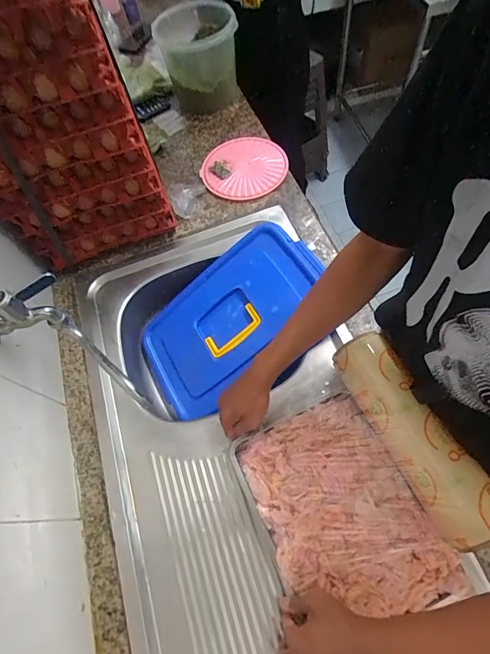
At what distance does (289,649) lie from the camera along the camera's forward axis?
45.5 centimetres

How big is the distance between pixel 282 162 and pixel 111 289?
1.650ft

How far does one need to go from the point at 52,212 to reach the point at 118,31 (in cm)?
93.8

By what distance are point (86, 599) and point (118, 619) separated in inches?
2.17

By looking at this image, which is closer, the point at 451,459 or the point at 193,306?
the point at 451,459

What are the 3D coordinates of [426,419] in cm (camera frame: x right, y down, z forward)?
(25.6, 13.0, 51.8)

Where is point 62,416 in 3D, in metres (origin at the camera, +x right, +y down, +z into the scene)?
(-0.326, 0.159, 0.656)

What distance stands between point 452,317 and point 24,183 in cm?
67.8

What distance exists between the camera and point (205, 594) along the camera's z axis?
552mm

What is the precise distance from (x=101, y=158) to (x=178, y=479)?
56.0 centimetres

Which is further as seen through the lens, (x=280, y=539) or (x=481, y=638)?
(x=280, y=539)

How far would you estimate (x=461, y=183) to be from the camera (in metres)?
0.287

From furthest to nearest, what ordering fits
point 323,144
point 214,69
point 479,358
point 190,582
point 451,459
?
point 323,144 > point 214,69 > point 190,582 > point 451,459 > point 479,358

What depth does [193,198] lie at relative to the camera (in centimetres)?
85.1

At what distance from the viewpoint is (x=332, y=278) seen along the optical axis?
1.645 feet

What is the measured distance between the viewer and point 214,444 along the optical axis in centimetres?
63.7

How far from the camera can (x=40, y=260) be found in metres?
0.763

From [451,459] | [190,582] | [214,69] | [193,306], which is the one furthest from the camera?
[214,69]

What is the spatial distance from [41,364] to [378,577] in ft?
2.047

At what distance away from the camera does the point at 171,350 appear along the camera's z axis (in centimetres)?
78.6

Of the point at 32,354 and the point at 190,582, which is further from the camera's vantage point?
the point at 32,354

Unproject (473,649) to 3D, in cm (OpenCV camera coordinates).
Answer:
(22.0, 31.0, 35.4)

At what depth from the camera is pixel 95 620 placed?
53.7 centimetres
